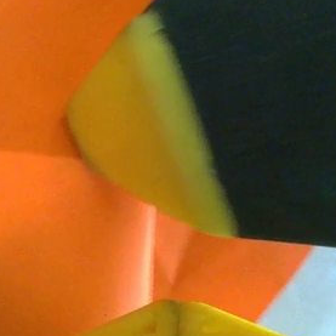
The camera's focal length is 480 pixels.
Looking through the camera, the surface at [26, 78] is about 9.3 cm away.
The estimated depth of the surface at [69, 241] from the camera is 10.2 cm.
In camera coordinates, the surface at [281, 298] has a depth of 13.7 cm.
